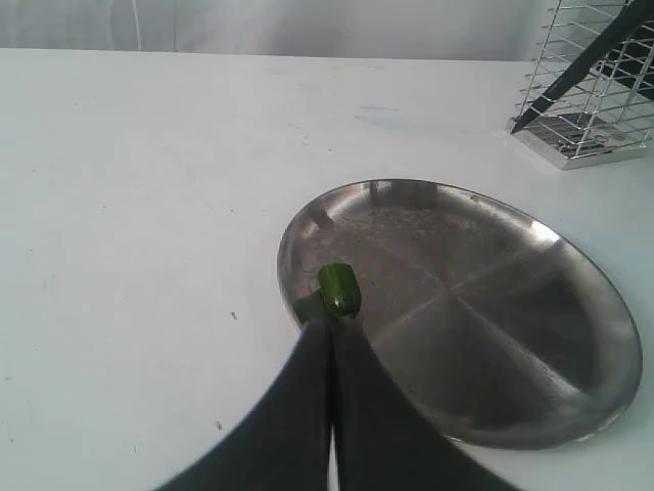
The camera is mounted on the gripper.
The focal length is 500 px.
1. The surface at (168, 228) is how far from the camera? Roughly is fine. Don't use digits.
Fifteen inches
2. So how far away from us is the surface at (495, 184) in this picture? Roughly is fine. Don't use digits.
Twenty-one inches
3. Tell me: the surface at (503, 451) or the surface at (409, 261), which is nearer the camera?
The surface at (503, 451)
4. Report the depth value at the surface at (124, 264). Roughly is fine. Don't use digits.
Fourteen inches
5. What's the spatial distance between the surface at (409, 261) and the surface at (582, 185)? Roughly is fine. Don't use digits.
Eleven inches
